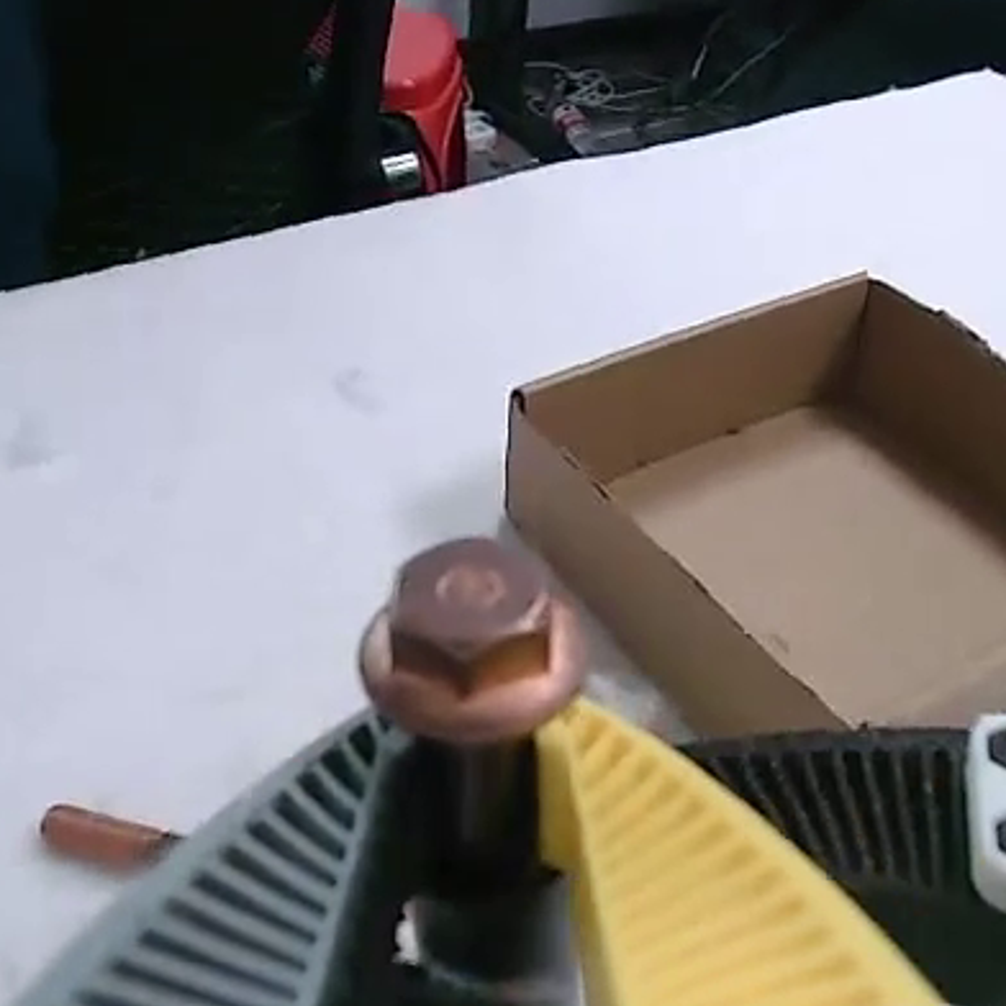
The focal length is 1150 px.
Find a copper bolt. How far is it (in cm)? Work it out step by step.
Location: (473, 655)
Edge pixels: (428, 738), (529, 559)
Apparent span = sqrt((529 - 428)^2 + (738 - 559)^2) = 206 px
Actual span: about 1.9 cm
Depth = focal length * actual span / apparent span = 1150 * 1.9 / 206 = 10.6 cm
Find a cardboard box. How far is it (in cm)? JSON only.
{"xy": [814, 506], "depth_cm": 37.3}
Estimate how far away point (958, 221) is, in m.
0.53
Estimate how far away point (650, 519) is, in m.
0.36
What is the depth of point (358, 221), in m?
0.49
